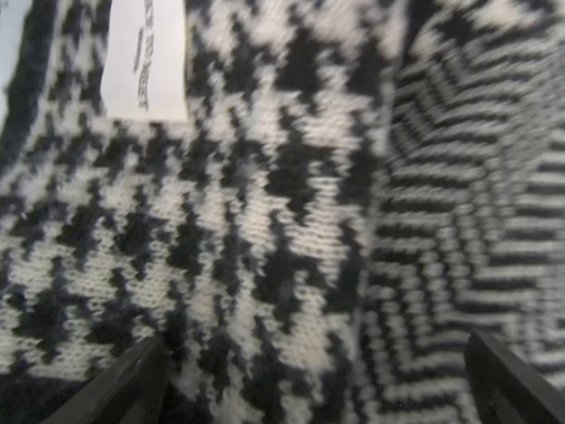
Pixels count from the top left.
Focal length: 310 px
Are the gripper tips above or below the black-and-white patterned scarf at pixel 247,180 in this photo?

Below

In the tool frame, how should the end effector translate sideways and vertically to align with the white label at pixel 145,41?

5.7 cm to the left, then 7.7 cm up

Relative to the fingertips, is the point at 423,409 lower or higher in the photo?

Lower

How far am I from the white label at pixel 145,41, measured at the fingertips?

10.8 cm

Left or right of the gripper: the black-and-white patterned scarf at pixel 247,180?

Left

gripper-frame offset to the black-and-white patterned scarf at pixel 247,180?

1.7 cm to the left, then 4.8 cm up, then 1.2 cm forward

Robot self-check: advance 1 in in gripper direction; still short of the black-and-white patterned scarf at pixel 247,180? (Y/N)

N

